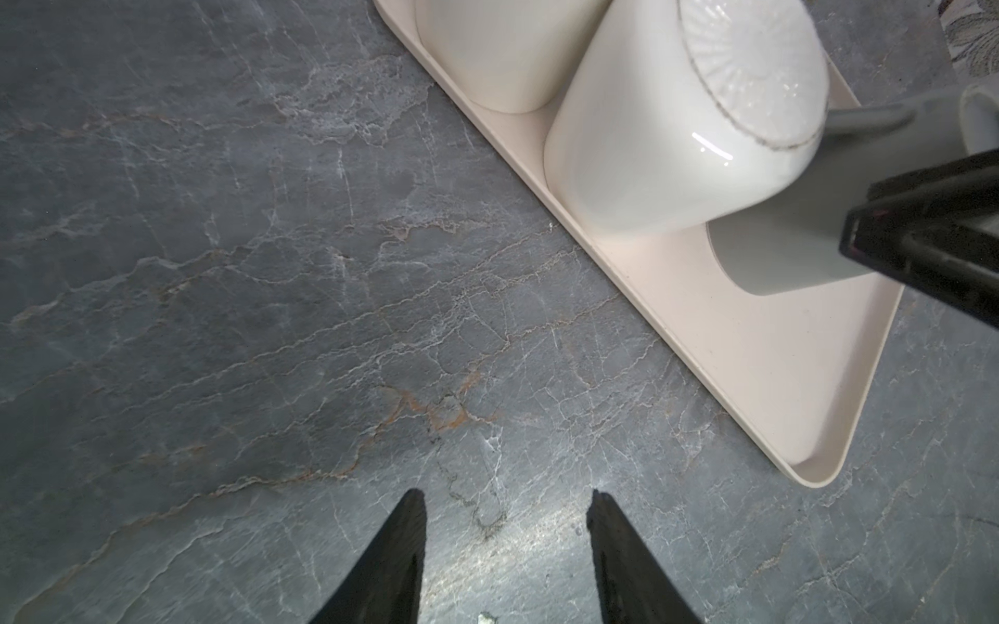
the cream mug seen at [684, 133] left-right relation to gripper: right
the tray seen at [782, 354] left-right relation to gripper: right
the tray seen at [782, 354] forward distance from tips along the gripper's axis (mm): 130
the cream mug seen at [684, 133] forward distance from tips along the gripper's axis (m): 0.060
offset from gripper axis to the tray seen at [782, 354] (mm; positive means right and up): [181, -41]
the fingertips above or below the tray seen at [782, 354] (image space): below
